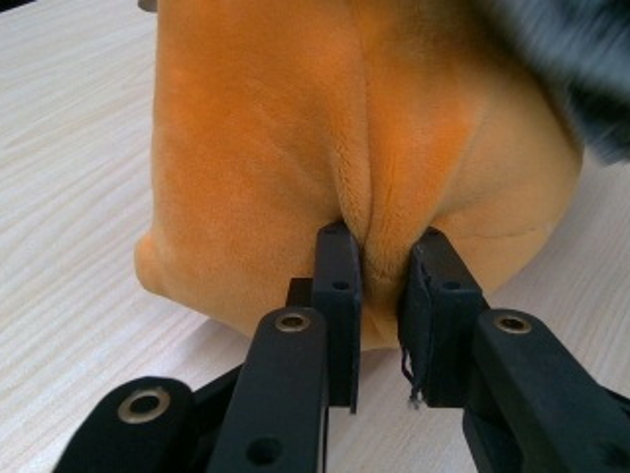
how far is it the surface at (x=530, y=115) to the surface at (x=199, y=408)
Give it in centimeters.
Approx. 10.4 cm.
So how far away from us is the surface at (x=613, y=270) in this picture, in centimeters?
Approx. 17.3 cm.
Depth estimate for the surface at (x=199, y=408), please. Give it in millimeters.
Approx. 64 mm.
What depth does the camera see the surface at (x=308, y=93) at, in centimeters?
Approx. 10.1 cm.
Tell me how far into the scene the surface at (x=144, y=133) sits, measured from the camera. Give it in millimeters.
Approx. 246 mm.
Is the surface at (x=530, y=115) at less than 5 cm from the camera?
No.
